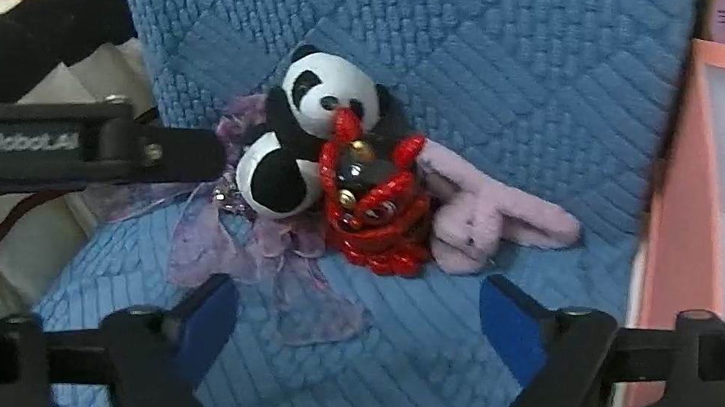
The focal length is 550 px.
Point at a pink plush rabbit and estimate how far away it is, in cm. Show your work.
Location: (482, 211)
Edges: (458, 273), (505, 185)
Size in pixels = √((505 − 458)² + (273 − 185)²) = 100 px
Actual size ≈ 5.4 cm
Depth = focal length × actual size / size in pixels = 550 × 5.4 / 100 = 29.7 cm
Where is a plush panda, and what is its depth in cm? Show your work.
Location: (279, 164)
Edges: (237, 180), (369, 76)
Size in pixels = √((369 − 237)² + (180 − 76)²) = 168 px
Actual size ≈ 9.6 cm
Depth = focal length × actual size / size in pixels = 550 × 9.6 / 168 = 31.4 cm
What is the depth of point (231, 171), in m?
0.352
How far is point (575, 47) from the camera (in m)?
0.240
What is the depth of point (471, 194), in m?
0.298
